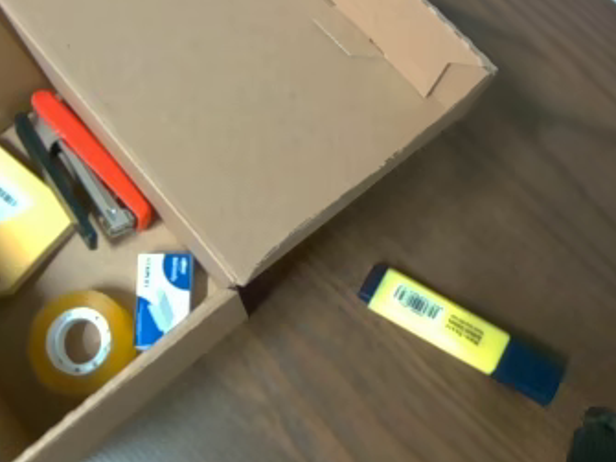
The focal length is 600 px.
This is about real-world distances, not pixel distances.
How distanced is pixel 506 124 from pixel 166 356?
9.93 inches

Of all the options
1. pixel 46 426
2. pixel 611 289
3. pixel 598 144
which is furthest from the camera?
pixel 598 144

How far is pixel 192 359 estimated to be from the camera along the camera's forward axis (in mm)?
312

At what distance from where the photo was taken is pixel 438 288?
34.8 cm

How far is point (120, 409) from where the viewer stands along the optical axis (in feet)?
0.917

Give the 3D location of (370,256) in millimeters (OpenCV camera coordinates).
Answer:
(36, 15, 351)

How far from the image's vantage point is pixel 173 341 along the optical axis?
0.777 ft

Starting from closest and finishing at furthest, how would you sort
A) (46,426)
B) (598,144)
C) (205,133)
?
(205,133), (46,426), (598,144)

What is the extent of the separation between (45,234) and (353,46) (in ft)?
0.649

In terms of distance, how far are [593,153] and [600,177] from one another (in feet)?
0.051

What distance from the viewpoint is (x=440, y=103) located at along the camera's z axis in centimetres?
28.2

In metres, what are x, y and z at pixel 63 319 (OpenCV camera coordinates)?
(-0.133, 0.048, 0.315)

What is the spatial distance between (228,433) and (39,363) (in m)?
0.108

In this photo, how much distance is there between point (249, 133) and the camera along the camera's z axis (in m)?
0.267

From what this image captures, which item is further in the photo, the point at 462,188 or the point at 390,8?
the point at 462,188

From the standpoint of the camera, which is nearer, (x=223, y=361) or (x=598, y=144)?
(x=223, y=361)

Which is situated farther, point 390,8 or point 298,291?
point 298,291

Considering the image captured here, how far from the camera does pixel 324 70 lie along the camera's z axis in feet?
0.931

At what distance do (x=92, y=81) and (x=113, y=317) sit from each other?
0.124 meters

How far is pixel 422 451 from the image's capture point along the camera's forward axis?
32.4 centimetres

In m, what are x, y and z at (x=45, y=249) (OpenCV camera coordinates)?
(-0.149, 0.010, 0.328)

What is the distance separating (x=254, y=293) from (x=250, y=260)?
99mm

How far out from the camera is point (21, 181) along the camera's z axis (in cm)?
33.7
